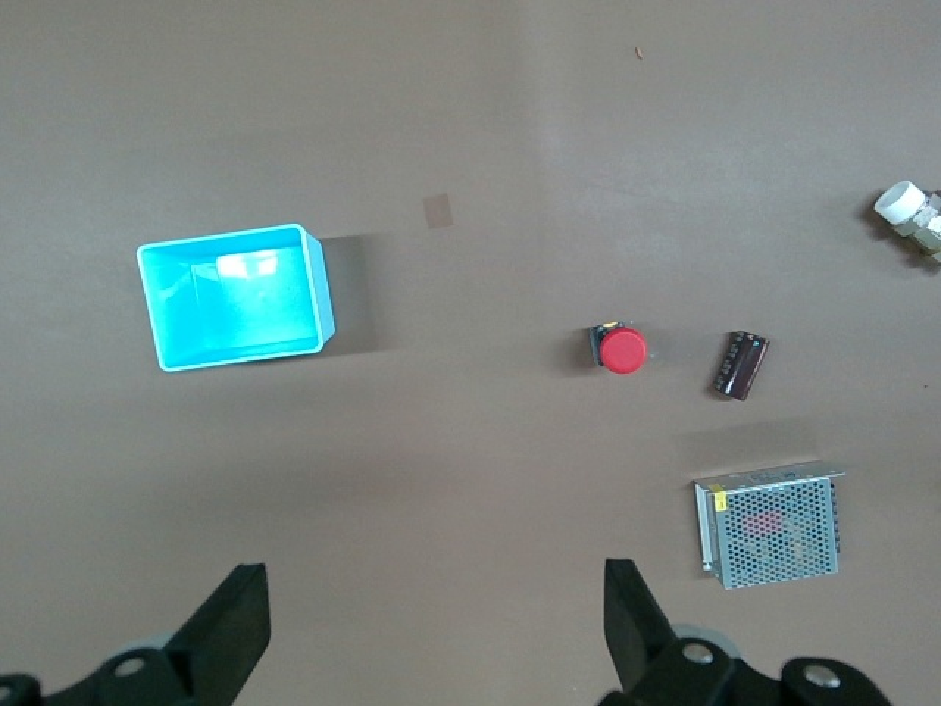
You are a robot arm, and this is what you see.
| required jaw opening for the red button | 0.04 metres |
